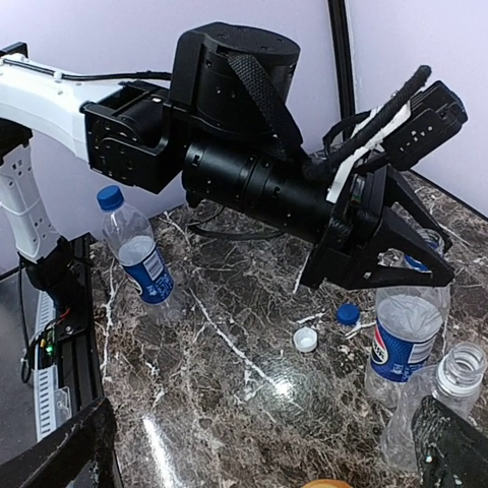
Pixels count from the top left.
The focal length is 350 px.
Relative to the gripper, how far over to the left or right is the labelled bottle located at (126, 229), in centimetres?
16.3 centimetres to the left
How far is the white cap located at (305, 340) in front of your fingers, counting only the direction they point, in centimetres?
28.9 centimetres
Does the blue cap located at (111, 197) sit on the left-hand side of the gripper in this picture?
yes
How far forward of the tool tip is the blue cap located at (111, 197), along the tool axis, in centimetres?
29.4 centimetres
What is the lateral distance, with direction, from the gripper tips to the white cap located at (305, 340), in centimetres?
5.5 centimetres to the right
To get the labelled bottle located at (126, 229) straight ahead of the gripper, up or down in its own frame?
down
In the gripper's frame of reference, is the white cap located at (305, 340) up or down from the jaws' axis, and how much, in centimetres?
22.0 centimetres down
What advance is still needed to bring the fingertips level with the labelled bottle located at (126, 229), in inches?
11.8 inches
